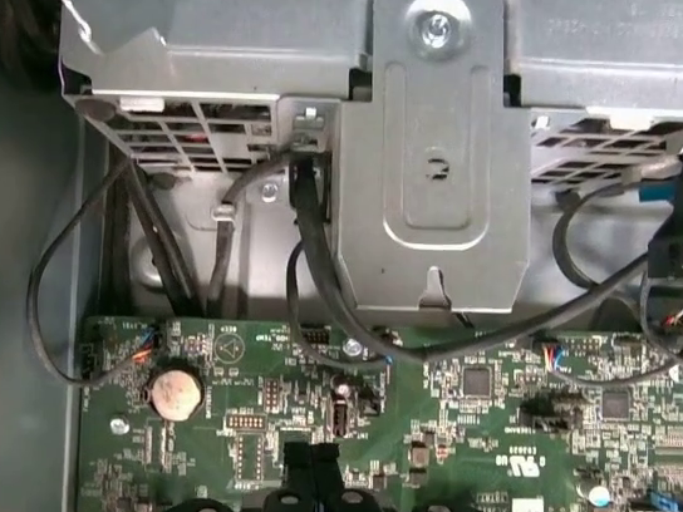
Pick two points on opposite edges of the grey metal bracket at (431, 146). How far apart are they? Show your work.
True span: about 4.8 cm
Edge pixels: (341, 146), (529, 148)
Apparent span = sqrt((529 - 341)^2 + (148 - 146)^2) = 188 px
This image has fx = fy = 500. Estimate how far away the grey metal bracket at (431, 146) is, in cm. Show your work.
Distance = focal length * true span / apparent span = 500 * 4.8 / 188 = 12.8 cm
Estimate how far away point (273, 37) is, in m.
0.126
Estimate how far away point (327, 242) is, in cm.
13.6
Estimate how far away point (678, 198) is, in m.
0.158
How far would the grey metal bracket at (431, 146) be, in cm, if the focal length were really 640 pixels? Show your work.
Distance = focal length * true span / apparent span = 640 * 4.8 / 188 = 16.3 cm
